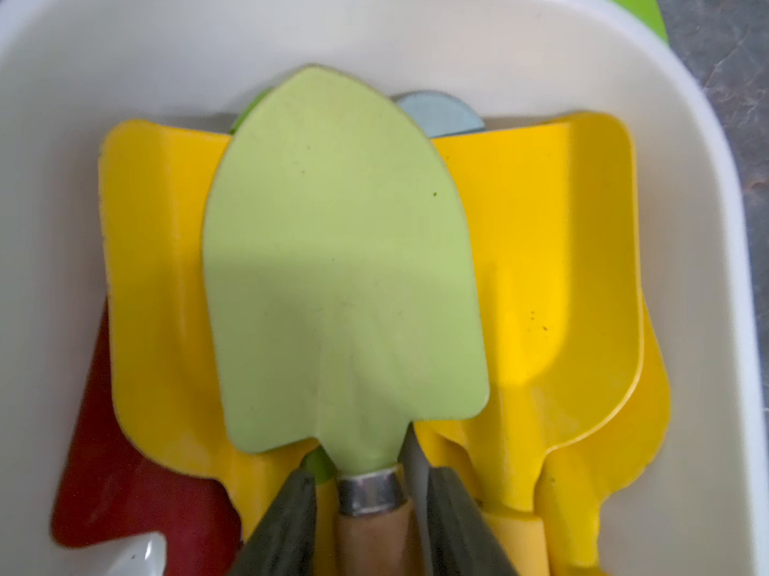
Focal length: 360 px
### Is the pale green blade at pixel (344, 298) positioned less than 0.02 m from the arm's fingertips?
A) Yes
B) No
B

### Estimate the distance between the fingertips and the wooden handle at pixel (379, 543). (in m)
0.013 m

